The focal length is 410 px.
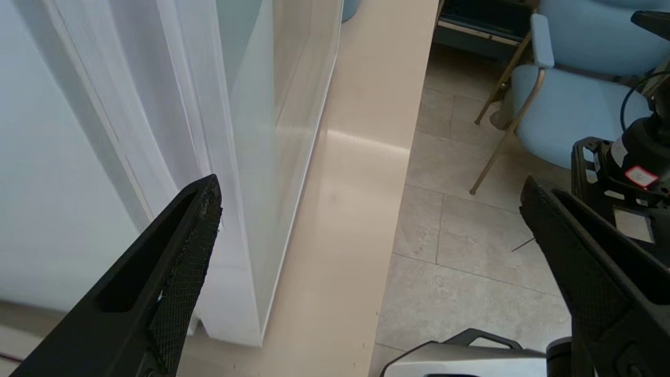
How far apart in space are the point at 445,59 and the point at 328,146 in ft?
6.602

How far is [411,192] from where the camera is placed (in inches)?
64.93

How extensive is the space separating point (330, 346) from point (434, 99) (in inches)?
74.16

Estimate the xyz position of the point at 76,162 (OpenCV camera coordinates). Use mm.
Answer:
(-88, -9, 139)

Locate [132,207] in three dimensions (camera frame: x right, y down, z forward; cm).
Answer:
(-7.8, 0.7, 15.6)

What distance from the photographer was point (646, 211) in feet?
1.984

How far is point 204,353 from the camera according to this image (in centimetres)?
30.5

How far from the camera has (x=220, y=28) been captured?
10.1 centimetres

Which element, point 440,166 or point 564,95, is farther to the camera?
point 440,166

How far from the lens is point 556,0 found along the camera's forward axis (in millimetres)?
1378

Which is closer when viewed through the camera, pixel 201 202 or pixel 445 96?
pixel 201 202

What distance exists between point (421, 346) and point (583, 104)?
1071 millimetres

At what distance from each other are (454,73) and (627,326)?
2.278 metres

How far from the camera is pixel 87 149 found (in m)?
0.131

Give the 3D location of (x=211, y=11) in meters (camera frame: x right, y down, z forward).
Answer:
(-0.029, -0.042, 0.097)

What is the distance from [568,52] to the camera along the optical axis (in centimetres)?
147.0

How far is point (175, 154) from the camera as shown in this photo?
128 millimetres

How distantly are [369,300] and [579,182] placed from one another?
0.462 m

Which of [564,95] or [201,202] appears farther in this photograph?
[564,95]

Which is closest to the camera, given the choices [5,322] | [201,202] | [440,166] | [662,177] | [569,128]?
[201,202]

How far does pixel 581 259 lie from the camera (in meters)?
0.095

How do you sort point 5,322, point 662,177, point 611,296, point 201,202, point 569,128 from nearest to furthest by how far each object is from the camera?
point 611,296, point 201,202, point 5,322, point 662,177, point 569,128

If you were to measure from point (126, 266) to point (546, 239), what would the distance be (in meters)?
0.106
